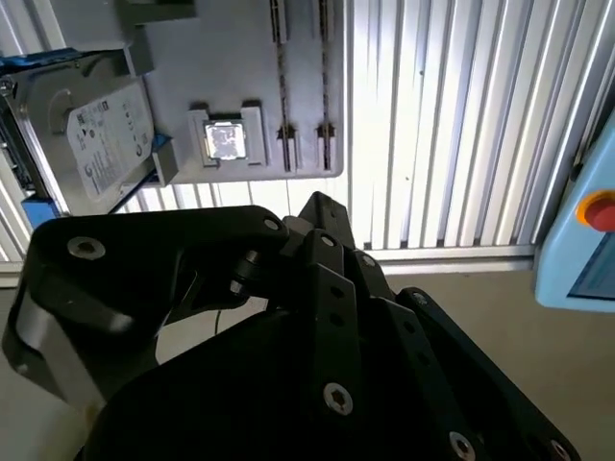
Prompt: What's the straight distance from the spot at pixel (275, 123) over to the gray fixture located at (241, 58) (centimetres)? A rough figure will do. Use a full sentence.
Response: Measured in 3D, the distance from the spot at pixel (275, 123) to the gray fixture located at (241, 58) is 6 cm.

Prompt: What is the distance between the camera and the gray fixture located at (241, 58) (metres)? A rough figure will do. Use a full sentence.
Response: Along the camera's viewing axis, the gray fixture located at (241, 58) is 0.31 m out.

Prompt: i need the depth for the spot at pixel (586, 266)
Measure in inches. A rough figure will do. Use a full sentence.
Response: The spot at pixel (586, 266) lies at roughly 15 in from the camera.

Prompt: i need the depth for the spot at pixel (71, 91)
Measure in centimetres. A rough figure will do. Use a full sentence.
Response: The range from the camera to the spot at pixel (71, 91) is 23 cm.

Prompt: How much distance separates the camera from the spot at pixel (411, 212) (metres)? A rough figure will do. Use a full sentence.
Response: From the lens, the spot at pixel (411, 212) is about 0.40 m away.

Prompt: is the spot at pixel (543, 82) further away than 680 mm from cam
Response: no

